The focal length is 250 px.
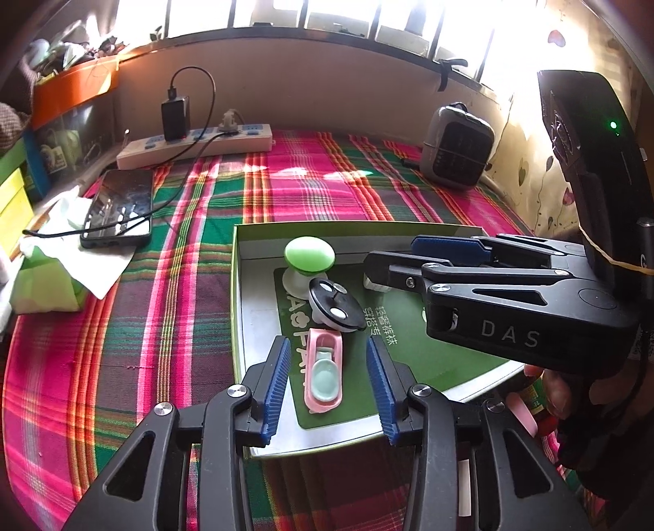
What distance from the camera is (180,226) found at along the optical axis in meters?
0.207

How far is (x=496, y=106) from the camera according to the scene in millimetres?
422

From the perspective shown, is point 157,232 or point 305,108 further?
point 305,108

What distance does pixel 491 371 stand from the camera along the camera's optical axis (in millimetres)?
160

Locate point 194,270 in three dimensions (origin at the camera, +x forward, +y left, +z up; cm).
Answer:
(17.7, 10.3, 0.6)

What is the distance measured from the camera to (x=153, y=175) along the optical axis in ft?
0.828

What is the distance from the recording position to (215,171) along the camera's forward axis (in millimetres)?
281

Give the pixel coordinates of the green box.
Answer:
(238, 311)

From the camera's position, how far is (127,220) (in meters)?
0.179

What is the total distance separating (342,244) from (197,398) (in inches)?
6.07

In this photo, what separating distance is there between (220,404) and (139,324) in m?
0.122

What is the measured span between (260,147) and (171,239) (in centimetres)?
21.4

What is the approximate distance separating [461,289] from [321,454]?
111 millimetres

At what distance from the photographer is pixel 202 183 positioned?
0.263 m

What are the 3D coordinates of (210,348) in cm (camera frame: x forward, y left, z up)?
(14.3, 7.3, -4.5)

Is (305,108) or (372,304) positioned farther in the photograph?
(305,108)

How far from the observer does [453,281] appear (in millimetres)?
94

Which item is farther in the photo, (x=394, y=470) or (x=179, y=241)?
(x=179, y=241)
